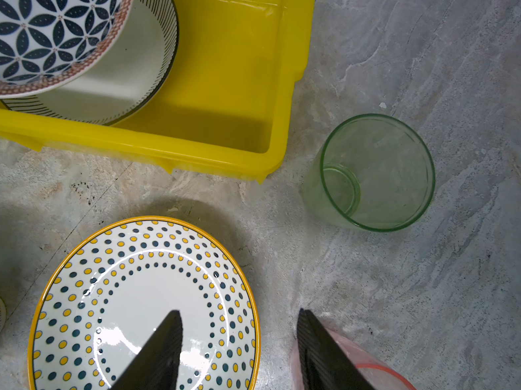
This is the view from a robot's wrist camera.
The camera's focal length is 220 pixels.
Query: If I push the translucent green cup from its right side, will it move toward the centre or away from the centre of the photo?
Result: toward the centre
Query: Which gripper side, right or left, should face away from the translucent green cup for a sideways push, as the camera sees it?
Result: left
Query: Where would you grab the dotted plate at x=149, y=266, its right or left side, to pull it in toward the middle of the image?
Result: right
